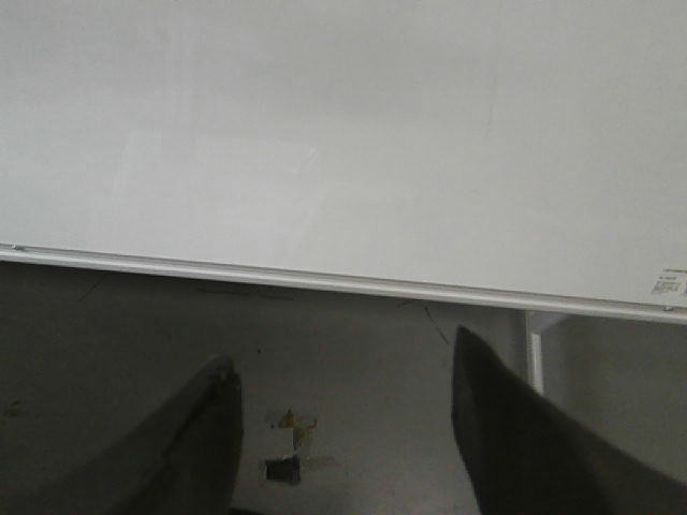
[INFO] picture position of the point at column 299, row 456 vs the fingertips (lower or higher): lower
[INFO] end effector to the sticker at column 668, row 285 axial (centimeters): 25
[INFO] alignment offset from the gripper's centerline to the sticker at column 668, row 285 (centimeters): right 24; down 9
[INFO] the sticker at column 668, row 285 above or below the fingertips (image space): above
